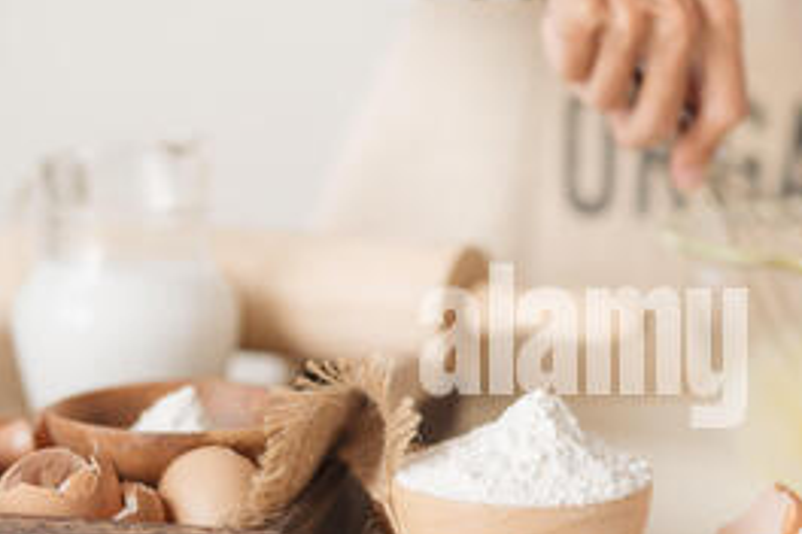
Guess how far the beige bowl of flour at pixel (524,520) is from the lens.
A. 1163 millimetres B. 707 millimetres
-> B
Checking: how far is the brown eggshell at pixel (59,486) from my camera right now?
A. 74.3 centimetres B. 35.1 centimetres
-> A
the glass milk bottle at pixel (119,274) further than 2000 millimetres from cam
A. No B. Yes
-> A
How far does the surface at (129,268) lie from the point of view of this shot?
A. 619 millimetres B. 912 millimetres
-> B
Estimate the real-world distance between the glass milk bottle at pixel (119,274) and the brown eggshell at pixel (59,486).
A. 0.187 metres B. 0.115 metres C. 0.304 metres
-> A
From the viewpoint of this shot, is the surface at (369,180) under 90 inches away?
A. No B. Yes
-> B
